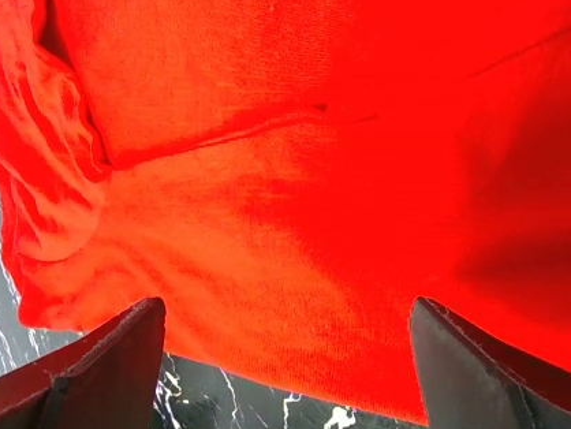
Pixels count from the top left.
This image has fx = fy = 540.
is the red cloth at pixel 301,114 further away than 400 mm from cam no
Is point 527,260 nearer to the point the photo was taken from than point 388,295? yes
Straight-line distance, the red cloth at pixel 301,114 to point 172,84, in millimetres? 81
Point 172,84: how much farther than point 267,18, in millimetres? 51
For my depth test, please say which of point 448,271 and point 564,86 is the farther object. point 448,271
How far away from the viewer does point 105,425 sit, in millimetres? 101
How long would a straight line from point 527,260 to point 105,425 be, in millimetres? 115
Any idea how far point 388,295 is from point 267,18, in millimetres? 107
